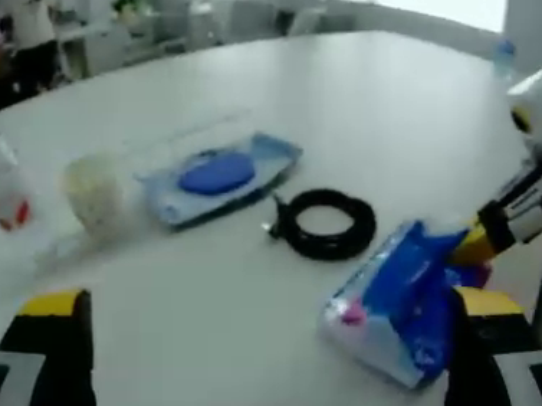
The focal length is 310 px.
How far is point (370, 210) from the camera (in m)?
0.335
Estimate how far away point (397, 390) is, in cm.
16.7
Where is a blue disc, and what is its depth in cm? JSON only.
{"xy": [217, 172], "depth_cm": 39.2}
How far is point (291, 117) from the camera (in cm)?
57.2
